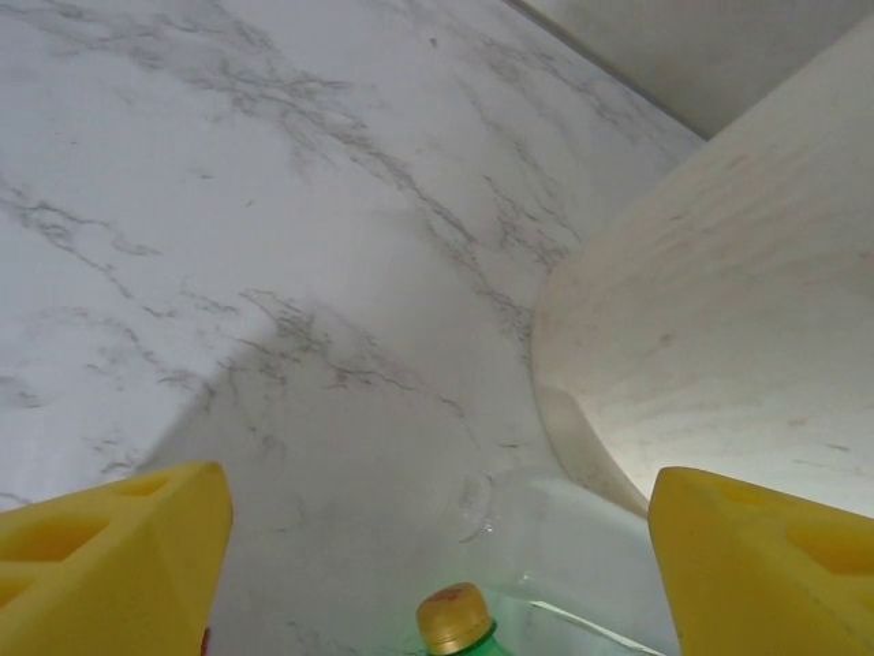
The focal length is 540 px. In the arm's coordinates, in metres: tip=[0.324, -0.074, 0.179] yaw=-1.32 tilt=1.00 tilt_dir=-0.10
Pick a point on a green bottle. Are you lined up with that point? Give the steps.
Green bottle: at (456, 625)
Spot straight below the gripper: (259, 521)
Gap right in the picture: about 0.076 m
Gap up in the picture: about -0.038 m
Picture right, in the arm's axes = (cos(yaw), sin(yaw)) = (cos(-1.32), sin(-1.32)) = (0.248, -0.969)
Picture up, in the arm's axes = (-sin(yaw), cos(yaw)) = (0.969, 0.248)
Move = gap right * picture right + gap up * picture up = 0.076 * (0.248, -0.969) + (-0.038) * (0.969, 0.248) = (-0.018, -0.083) m
Target = tip + move = (0.324, -0.074) + (-0.018, -0.083) = (0.306, -0.157) m
Distance to move = sqrt((-0.018)^2 + (-0.083)^2) = 0.085 m
Lined up (within 0.02 m)? 0.085 >= 0.02, so no
